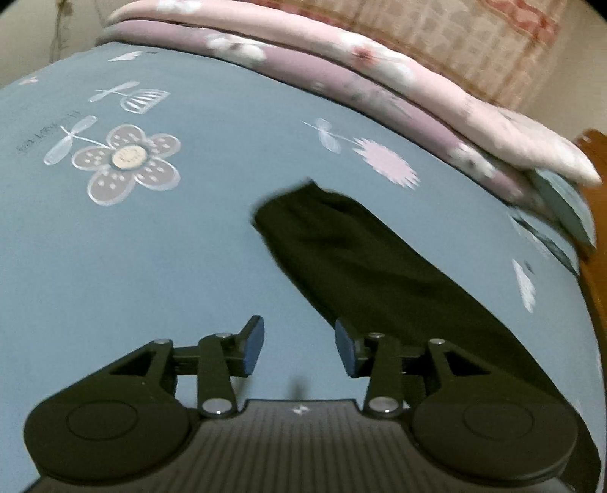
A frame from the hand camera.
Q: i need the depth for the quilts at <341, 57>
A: Roughly 0.622 m
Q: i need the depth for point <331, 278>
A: Roughly 0.291 m
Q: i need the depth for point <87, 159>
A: Roughly 0.294 m
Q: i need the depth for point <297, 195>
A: Roughly 0.334 m
